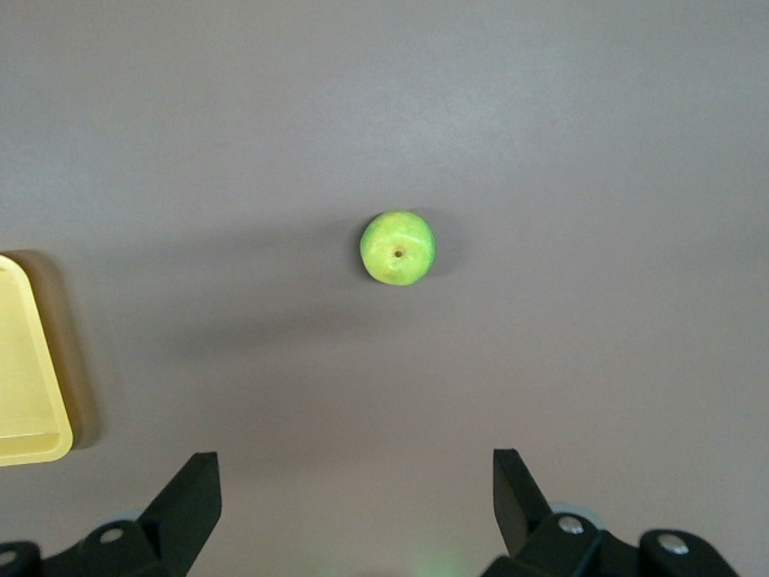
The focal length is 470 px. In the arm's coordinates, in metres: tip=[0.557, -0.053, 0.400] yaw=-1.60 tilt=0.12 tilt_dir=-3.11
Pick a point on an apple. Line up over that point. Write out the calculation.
Apple: pixel (397, 241)
Going straight down, the gripper lands at: (371, 269)
Gap right in the picture ≈ 0.028 m
Gap up in the picture ≈ 0.032 m
Picture right, in the arm's axes = (cos(yaw), sin(yaw)) = (cos(-1.60), sin(-1.60)) = (-0.029, -1.000)
Picture up, in the arm's axes = (-sin(yaw), cos(yaw)) = (1.000, -0.029)
Move = gap right × picture right + gap up × picture up = 0.028 × (-0.029, -1.000) + 0.032 × (1.000, -0.029) = (0.031, -0.029) m
Goal = tip + move = (0.557, -0.053) + (0.031, -0.029) = (0.588, -0.082) m
Distance to move = √(0.031² + (-0.029)²) = 0.042 m
Lined up before the move (within 0.02 m)? 0.042 ≥ 0.02, so no
